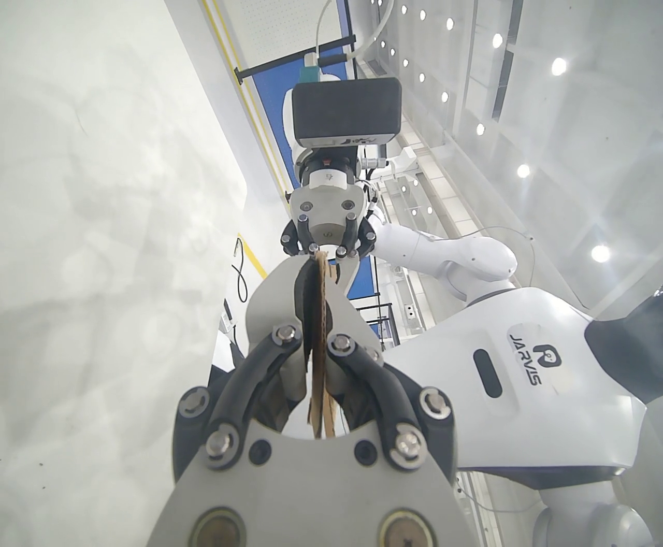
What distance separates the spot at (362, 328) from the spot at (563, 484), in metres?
Approx. 0.450 metres
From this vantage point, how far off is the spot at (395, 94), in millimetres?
Approx. 142 millimetres
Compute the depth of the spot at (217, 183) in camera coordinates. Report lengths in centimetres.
Approx. 48.6 centimetres
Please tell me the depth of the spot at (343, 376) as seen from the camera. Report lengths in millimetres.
Approx. 82 millimetres
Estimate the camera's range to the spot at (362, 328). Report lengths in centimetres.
Approx. 9.6 centimetres
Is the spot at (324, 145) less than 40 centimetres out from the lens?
Yes
